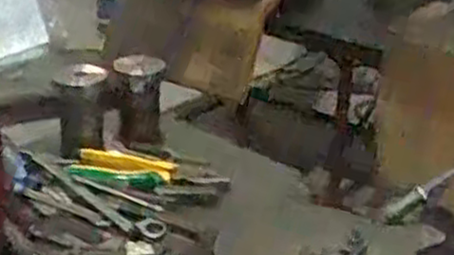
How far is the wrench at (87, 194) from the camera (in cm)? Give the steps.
Edges: (31, 153), (133, 233)
Actual size parallel to the image plane: about 14.5 cm
Apparent size = sqrt((133 - 31)^2 + (233 - 153)^2) = 130 px
Focal length: about 760 px
Depth = focal length * actual size / apparent size = 760 * 14.5 / 130 = 84.8 cm
